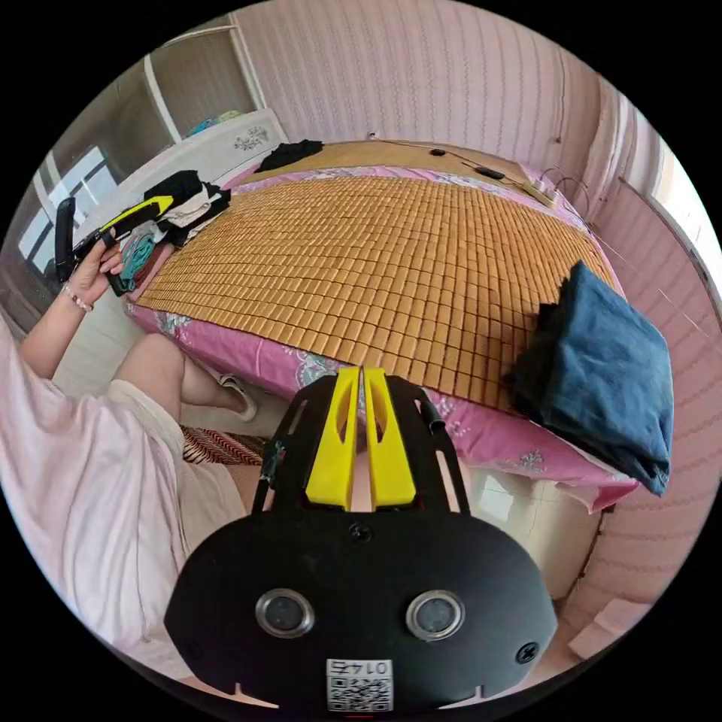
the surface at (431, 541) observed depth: 4 cm.
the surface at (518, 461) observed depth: 30 cm.
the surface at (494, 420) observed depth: 30 cm.
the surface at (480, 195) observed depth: 58 cm.
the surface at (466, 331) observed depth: 36 cm.
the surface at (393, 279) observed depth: 43 cm.
